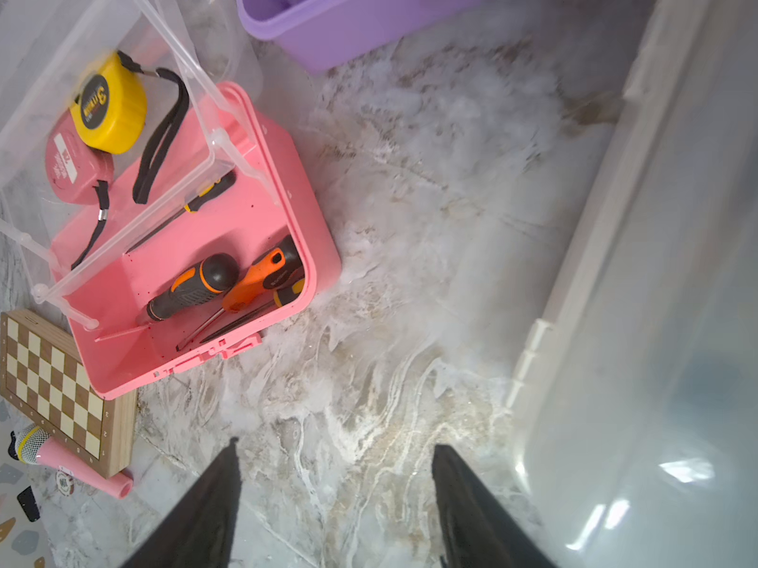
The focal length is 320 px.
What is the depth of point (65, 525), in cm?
48.9
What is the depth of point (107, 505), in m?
0.440
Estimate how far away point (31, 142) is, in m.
0.238
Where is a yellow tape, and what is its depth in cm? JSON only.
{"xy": [107, 105], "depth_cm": 21.5}
